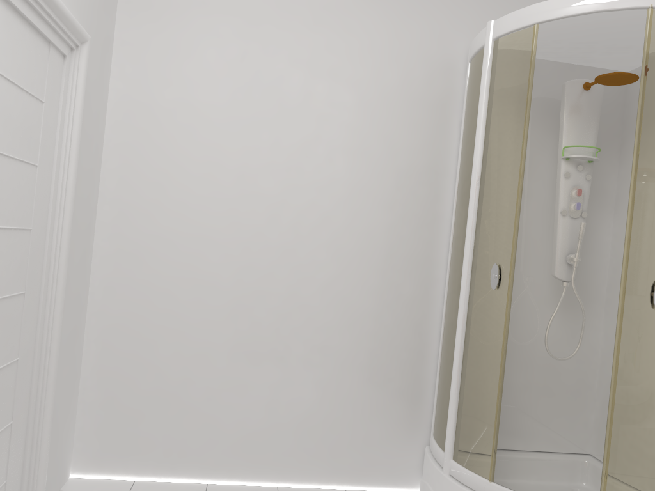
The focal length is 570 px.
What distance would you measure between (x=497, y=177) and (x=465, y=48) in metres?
0.85

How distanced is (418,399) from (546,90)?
5.53 ft

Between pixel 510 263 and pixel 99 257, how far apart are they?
1.82m

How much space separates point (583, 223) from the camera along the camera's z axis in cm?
260

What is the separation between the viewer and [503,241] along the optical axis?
231 centimetres

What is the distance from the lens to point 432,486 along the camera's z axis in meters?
2.57

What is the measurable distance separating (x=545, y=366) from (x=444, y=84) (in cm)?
151

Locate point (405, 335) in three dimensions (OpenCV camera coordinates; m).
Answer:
(0.39, 0.45, 2.82)

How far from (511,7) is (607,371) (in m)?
1.90

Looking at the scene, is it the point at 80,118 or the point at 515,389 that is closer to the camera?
the point at 80,118

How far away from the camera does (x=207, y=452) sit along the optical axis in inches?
106

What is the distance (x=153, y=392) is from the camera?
266cm

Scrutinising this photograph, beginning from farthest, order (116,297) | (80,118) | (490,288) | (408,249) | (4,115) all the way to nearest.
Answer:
1. (408,249)
2. (116,297)
3. (490,288)
4. (80,118)
5. (4,115)

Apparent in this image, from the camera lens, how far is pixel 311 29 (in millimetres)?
2739

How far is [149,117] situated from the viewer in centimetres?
265

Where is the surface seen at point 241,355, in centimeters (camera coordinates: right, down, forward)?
(-41, 52, 271)

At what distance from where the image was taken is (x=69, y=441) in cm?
255

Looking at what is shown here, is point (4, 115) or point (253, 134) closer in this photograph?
point (4, 115)

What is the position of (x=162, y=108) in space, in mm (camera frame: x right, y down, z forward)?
(-770, -642, 2653)

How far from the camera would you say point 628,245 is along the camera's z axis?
2.03 m

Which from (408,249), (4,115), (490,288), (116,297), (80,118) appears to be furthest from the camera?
(408,249)

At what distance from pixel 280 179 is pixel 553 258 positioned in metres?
1.36

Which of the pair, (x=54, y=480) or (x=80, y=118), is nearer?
(x=80, y=118)
